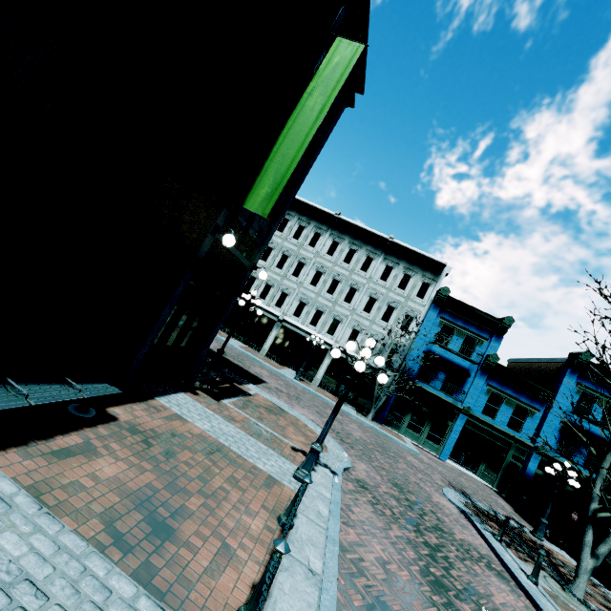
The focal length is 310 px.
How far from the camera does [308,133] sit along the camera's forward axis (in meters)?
7.40

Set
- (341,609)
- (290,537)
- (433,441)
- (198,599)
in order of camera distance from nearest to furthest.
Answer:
1. (198,599)
2. (341,609)
3. (290,537)
4. (433,441)

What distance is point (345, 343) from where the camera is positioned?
974 inches

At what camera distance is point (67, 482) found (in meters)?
3.78

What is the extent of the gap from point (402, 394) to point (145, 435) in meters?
20.0

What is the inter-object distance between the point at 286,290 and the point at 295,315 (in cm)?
227

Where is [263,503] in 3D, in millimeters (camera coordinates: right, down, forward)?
(-764, 3561, 5492)

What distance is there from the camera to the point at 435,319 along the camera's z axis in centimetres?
2380

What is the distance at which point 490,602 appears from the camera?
21.5ft

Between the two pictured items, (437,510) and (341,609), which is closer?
(341,609)

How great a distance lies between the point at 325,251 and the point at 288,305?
18.6 feet

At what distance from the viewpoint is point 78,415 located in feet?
16.6

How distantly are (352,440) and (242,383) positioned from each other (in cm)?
577

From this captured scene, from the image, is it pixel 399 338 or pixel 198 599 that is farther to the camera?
pixel 399 338

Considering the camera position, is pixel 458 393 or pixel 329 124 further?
pixel 458 393

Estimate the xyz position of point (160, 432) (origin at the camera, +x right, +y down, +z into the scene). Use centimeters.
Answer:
(-282, 249, 596)

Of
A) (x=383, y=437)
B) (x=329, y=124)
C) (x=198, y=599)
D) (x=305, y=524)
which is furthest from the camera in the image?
(x=383, y=437)

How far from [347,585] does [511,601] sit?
17.4ft

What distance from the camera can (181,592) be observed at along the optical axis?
3.22m

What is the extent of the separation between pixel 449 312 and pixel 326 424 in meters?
19.8

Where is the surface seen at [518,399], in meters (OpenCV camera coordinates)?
(15.28, 6.73, 21.88)

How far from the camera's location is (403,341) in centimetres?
2414

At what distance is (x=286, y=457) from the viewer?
7977mm
